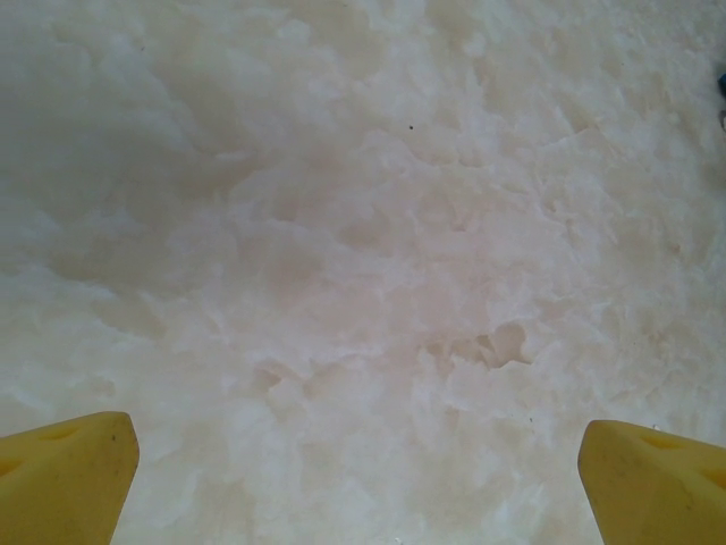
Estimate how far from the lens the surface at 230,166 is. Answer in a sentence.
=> The surface at 230,166 is at a depth of 21.5 cm.
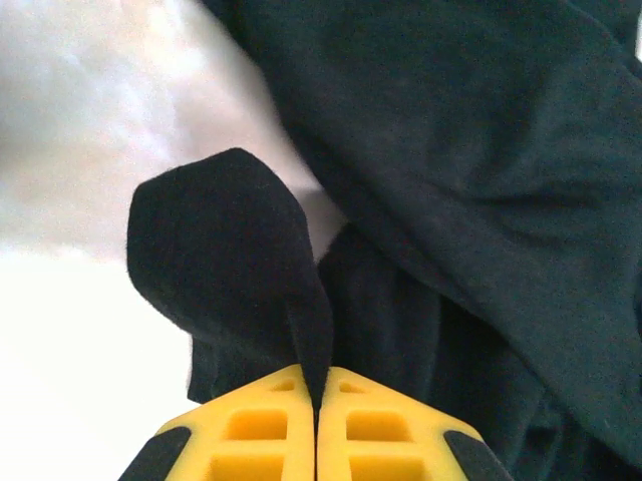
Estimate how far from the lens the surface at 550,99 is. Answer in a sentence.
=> The surface at 550,99 is at a depth of 22.8 cm.
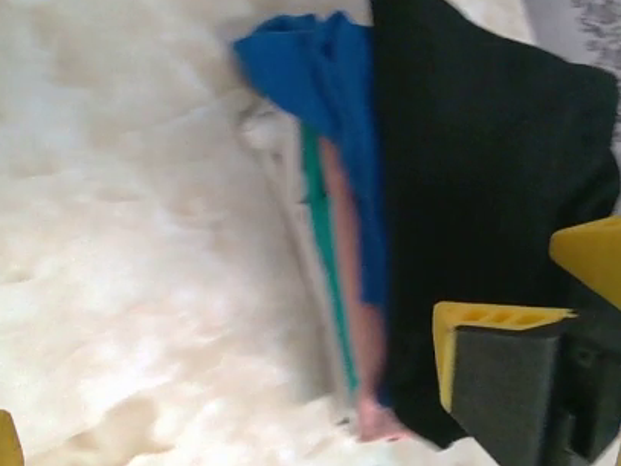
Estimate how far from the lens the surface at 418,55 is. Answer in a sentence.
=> The surface at 418,55 is at a depth of 30.5 cm.
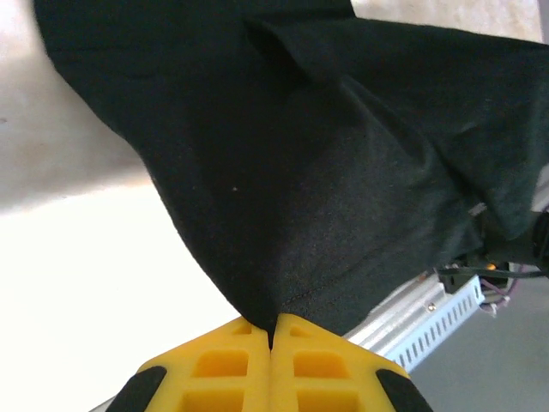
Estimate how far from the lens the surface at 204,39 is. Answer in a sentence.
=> The surface at 204,39 is at a depth of 23.4 cm.
